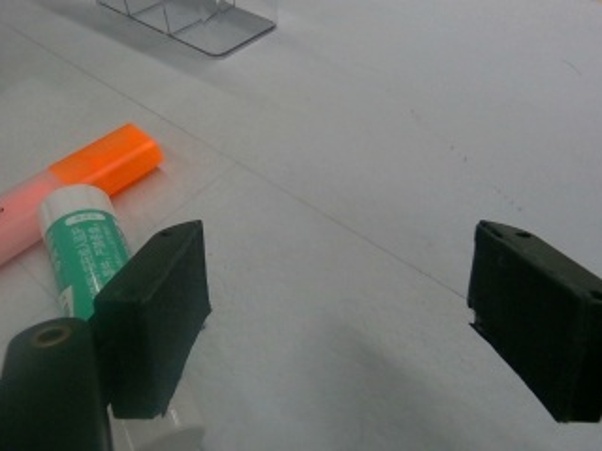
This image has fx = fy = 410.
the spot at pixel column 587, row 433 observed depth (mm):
117
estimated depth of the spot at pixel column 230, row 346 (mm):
136
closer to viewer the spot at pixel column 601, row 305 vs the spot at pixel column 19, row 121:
spot at pixel column 601, row 305
